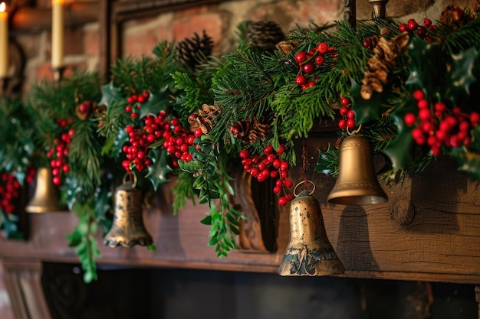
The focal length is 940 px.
How long is the pine cone @ (382, 63) please (mm)? A rough figure will do.
94
Let's figure out how wide the holly leaf @ (400, 145) is. (Unit: mm) A rough figure will do.
36
Report the depth value at the holly leaf @ (400, 145). (Unit: mm) A rough figure will do.
1155
Tell me how far into the scene the large brass bell @ (308, 242) sits, measured from the camera. (Unit: mm) A rough figure will do.
1260
How long is the large brass bell @ (308, 242), as best you can tell (mm)? A rough figure will do.
114
